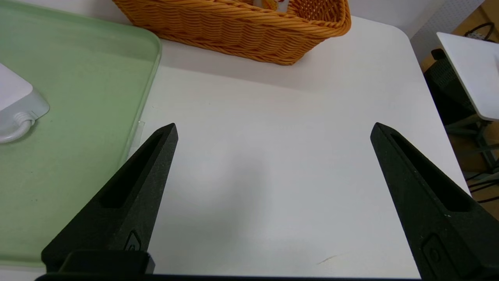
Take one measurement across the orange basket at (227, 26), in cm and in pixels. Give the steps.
True size: about 23.3 cm
Edges: (154, 32), (346, 32)
Apparent size = 346 - 154 = 192 px
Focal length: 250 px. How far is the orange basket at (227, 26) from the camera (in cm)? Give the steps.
Distance from the camera = focal length * true size / apparent size = 250 * 23.3 / 192 = 30.3 cm
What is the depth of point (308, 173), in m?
0.279
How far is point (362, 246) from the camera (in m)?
0.249
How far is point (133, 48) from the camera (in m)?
0.309
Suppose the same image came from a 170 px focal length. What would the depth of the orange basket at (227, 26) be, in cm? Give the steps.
Distance from the camera = focal length * true size / apparent size = 170 * 23.3 / 192 = 20.6 cm
